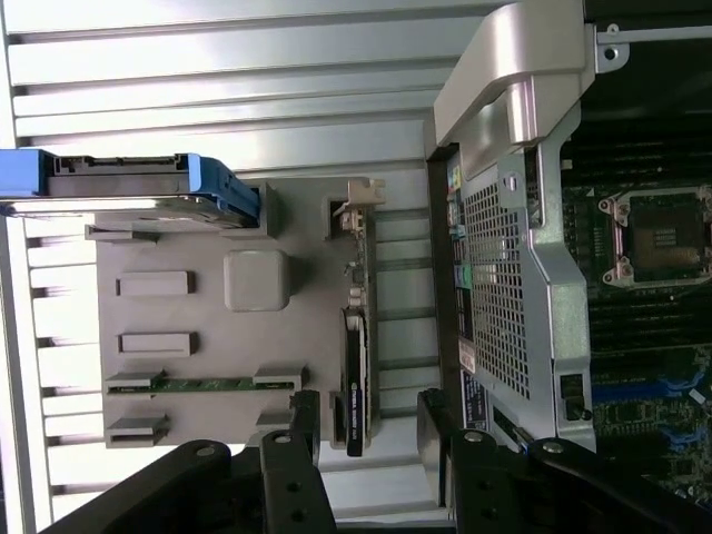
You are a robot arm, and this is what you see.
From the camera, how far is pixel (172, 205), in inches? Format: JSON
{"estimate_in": 7.9}

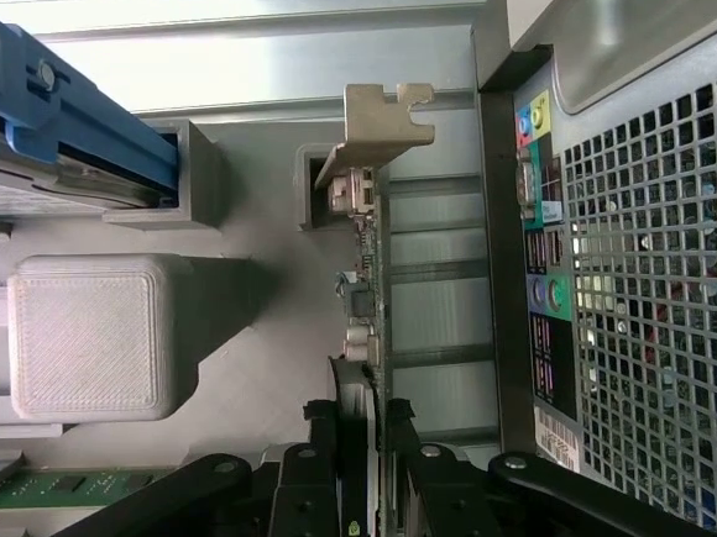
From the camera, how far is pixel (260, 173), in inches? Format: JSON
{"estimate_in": 8.7}

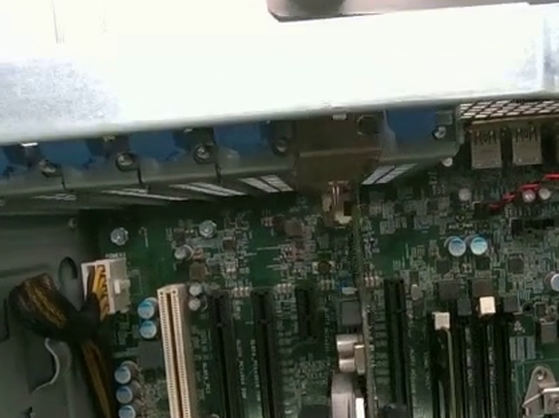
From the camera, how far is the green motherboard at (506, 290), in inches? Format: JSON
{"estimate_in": 9.2}

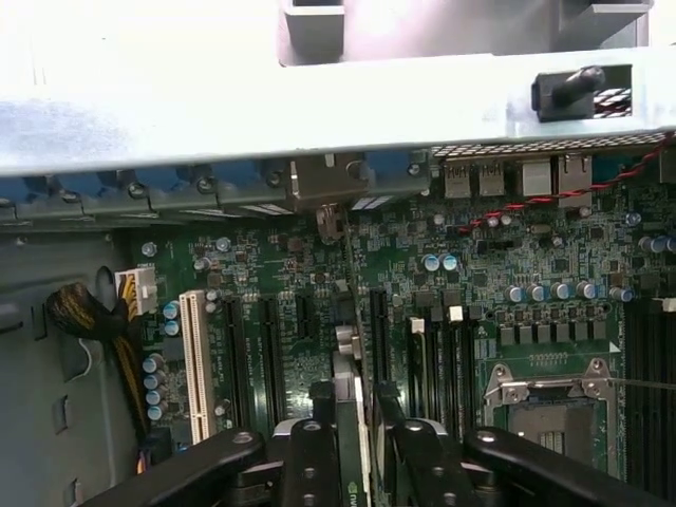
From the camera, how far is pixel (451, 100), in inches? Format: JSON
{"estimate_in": 3.1}

